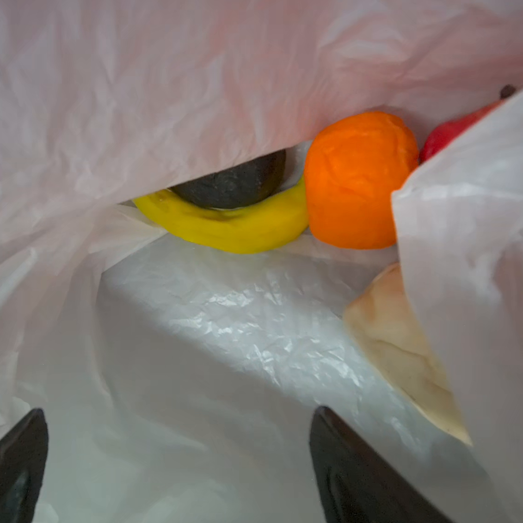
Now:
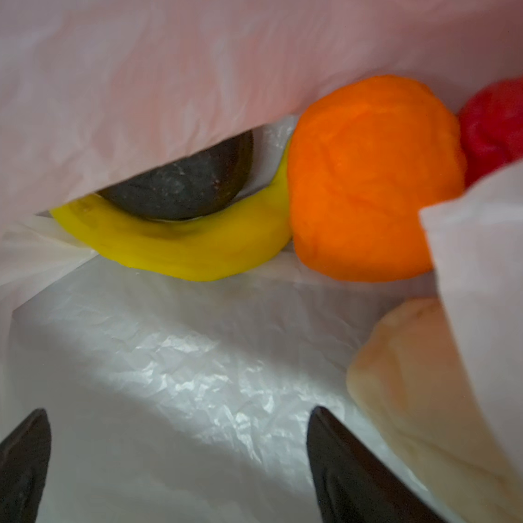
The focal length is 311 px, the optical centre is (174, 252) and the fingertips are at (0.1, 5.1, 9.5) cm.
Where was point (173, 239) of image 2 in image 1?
[223, 221]
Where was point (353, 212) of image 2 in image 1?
[343, 199]
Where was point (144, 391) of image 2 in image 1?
[195, 334]
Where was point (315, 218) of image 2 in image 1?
[320, 204]
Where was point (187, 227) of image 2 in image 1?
[234, 213]
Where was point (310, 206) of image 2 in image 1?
[316, 194]
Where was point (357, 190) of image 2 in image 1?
[345, 183]
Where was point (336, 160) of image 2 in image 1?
[333, 164]
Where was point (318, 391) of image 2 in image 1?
[325, 336]
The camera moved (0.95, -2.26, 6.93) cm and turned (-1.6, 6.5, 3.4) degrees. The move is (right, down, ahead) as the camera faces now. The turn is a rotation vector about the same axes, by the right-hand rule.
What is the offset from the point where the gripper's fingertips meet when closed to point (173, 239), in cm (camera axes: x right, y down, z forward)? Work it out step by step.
Same point in image 1: (223, 221)
Lens distortion: small
Without the rotation = (223, 221) rotated by (1.6, -6.5, -3.4) degrees = (185, 211)
Parallax in y = 211 - 239 = -28 px
Pixels from centre = 211 - 252 = -41 px
Depth = (focal length * move down - pixels from centre * move ahead) / parallax = (311 * (-2.26) - (-41) * 6.93) / (-28) = (-702.86 - (-284.13)) / (-28) = -418.73 / (-28) = 15.0 cm
Right of the camera = (x - centre x) * depth / focal length = (173 - 174) * 15.0 / 311 = 0.0 cm
Down from the camera = (y - centre y) * depth / focal length = (239 - 252) * 15.0 / 311 = -0.6 cm
From the fingertips = (right, down, depth) - fingertips = (0.0, -0.6, 15.0) - (0.1, 5.1, 9.5) = (-0.1, -5.7, 5.5) cm
Would closing now pinch that exact spot? no
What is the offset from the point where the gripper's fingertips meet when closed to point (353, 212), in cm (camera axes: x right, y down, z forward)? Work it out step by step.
Same point in image 1: (343, 199)
Lens distortion: small
Without the rotation = (343, 199) rotated by (1.6, -6.5, -3.4) degrees = (297, 185)
Parallax in x = 297 - 353 = -56 px
Pixels from centre = 297 - 174 = 123 px
Depth = (focal length * move right - pixels from centre * move ahead) / parallax = (311 * 0.95 - 123 * 6.93) / (-56) = (295.45 - 852.39) / (-56) = -556.94 / (-56) = 9.9 cm
Right of the camera = (x - centre x) * depth / focal length = (353 - 174) * 9.9 / 311 = 5.7 cm
Down from the camera = (y - centre y) * depth / focal length = (212 - 252) * 9.9 / 311 = -1.3 cm
From the fingertips = (right, down, depth) - fingertips = (5.7, -1.3, 9.9) - (0.1, 5.1, 9.5) = (5.6, -6.4, 0.4) cm
Would closing now pinch that exact spot? no
